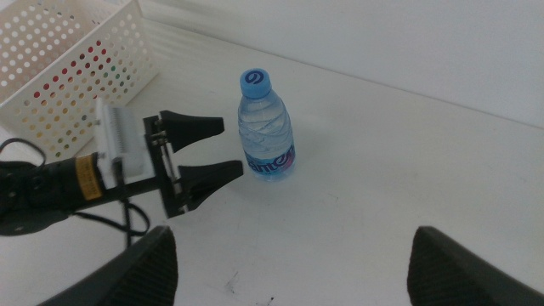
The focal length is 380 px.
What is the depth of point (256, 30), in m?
0.672
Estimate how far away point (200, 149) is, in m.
0.570
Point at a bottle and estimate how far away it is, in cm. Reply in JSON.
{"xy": [265, 127], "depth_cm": 43.3}
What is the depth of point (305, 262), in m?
0.458
